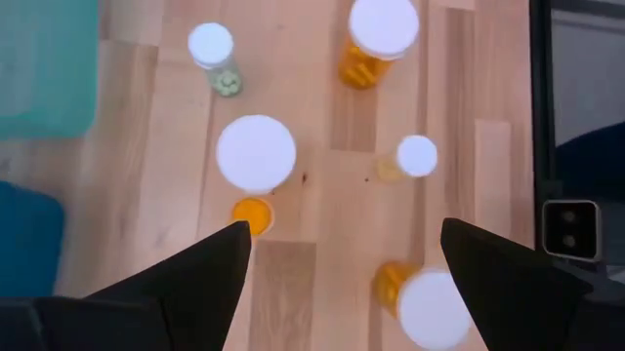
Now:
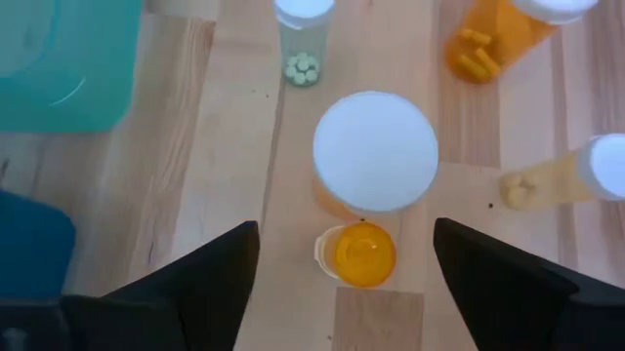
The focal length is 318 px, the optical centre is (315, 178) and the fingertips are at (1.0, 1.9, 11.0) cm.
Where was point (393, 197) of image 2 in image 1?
[266, 183]
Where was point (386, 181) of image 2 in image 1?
[262, 173]
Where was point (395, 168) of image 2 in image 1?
[268, 165]
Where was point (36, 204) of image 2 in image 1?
[32, 193]
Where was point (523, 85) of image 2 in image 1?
[397, 88]
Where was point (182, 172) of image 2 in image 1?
[140, 165]
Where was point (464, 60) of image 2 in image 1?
[350, 73]
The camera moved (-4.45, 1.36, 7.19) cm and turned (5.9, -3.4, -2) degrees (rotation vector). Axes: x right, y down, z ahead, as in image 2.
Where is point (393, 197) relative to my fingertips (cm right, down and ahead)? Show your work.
Match in image 1: (266, 183)
Lens distortion: small
Without the rotation = (266, 183) rotated by (-5.9, 3.4, 2) degrees = (284, 214)
Disparity in x = 284 - 393 = -109 px
Pixels from centre = 284 - 315 = -31 px
Depth = (focal length * move right - pixels from centre * move ahead) / disparity = (318 * (-4.45) - (-31) * 7.19) / (-109) = (-1415.1 - (-222.89)) / (-109) = -1192.21 / (-109) = 10.9 cm
Right of the camera = (x - centre x) * depth / focal length = (393 - 315) * 10.9 / 318 = 2.7 cm
Down from the camera = (y - centre y) * depth / focal length = (197 - 178) * 10.9 / 318 = 0.7 cm
Offset = (right, down, depth) - fingertips = (2.7, 0.7, 10.9) - (1.0, 1.9, 11.0) = (1.7, -1.2, -0.1) cm
Between the fingers? maybe
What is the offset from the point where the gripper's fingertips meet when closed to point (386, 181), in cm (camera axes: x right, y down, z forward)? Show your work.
Match in image 1: (262, 173)
Lens distortion: small
Without the rotation = (262, 173) rotated by (-5.9, 3.4, 2) degrees = (281, 204)
Disparity in x = 281 - 386 = -105 px
Pixels from centre = 281 - 315 = -34 px
Depth = (focal length * move right - pixels from centre * move ahead) / disparity = (318 * (-4.45) - (-34) * 7.19) / (-105) = (-1415.1 - (-244.46)) / (-105) = -1170.64 / (-105) = 11.1 cm
Right of the camera = (x - centre x) * depth / focal length = (386 - 315) * 11.1 / 318 = 2.5 cm
Down from the camera = (y - centre y) * depth / focal length = (181 - 178) * 11.1 / 318 = 0.1 cm
Offset = (right, down, depth) - fingertips = (2.5, 0.1, 11.1) - (1.0, 1.9, 11.0) = (1.5, -1.8, 0.1) cm
Between the fingers? maybe
